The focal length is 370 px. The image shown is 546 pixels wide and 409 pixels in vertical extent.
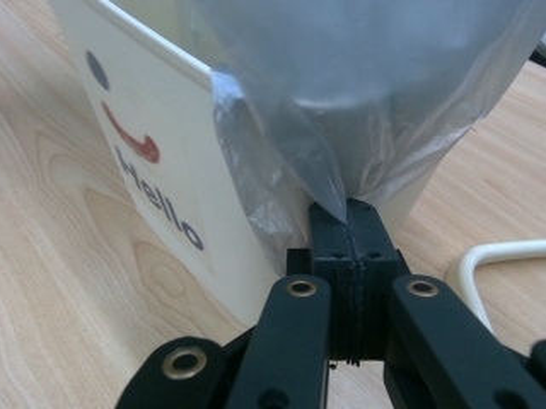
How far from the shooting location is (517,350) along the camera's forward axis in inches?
7.45

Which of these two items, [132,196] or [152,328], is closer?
[152,328]

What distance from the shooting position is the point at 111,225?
23.1cm

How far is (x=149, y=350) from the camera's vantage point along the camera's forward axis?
0.604 ft

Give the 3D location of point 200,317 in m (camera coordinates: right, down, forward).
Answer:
(-0.037, 0.059, 0.195)

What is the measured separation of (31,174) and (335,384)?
0.227 metres

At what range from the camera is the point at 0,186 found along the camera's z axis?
246 mm

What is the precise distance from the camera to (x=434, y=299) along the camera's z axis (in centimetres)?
6.5

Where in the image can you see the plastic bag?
(355,94)

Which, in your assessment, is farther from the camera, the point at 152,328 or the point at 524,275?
the point at 524,275

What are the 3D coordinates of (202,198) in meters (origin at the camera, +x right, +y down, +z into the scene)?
(-0.025, -0.002, 0.134)

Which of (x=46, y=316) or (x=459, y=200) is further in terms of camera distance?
(x=459, y=200)

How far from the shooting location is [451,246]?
232mm

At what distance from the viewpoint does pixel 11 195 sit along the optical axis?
242 mm

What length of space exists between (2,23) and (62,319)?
0.332m

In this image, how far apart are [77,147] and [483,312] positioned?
28.1cm

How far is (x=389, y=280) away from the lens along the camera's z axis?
0.077 metres

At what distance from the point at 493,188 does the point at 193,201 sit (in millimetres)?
235
